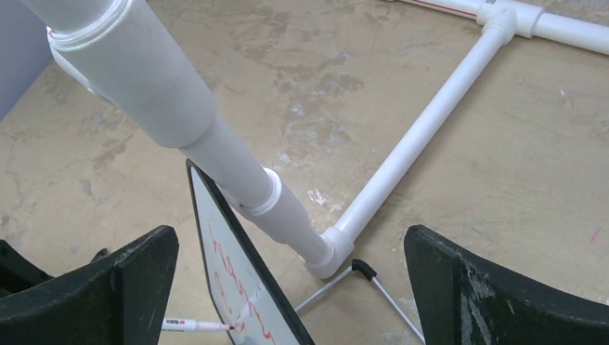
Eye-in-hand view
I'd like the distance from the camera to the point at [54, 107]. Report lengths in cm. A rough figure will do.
approx. 67 centimetres
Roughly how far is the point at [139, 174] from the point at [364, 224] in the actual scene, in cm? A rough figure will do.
approx. 32 centimetres
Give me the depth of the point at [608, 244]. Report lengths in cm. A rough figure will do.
approx. 35 centimetres
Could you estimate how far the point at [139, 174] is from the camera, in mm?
approx. 544 millimetres
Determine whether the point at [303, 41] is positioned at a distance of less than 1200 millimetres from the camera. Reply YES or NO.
YES
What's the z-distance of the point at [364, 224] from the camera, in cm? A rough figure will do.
approx. 40 centimetres
